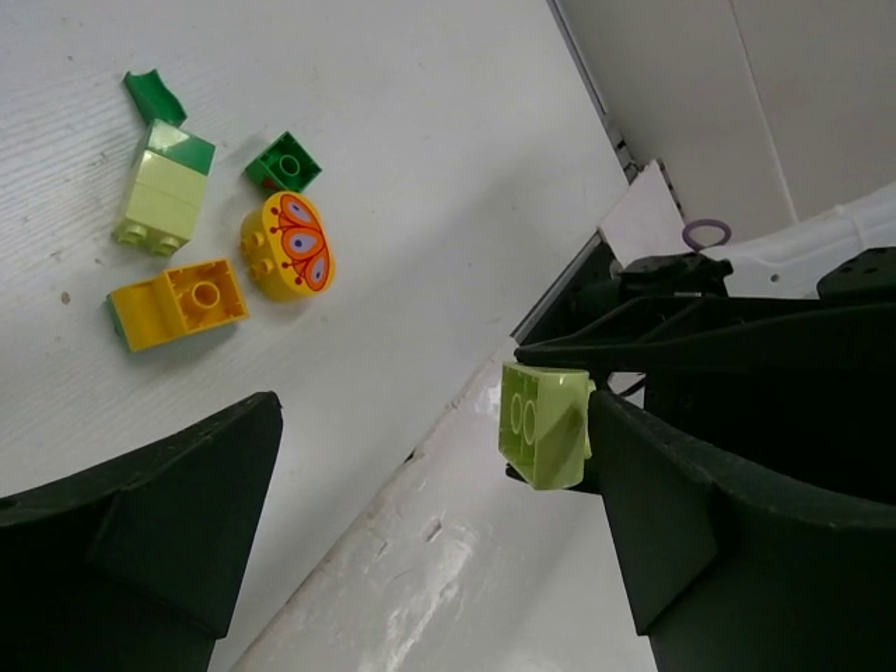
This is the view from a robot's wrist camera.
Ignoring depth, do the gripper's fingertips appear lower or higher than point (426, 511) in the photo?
higher

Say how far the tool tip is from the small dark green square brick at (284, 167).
255 mm

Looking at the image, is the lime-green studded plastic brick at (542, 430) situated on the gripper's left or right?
right

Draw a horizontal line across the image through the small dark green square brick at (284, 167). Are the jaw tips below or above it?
below

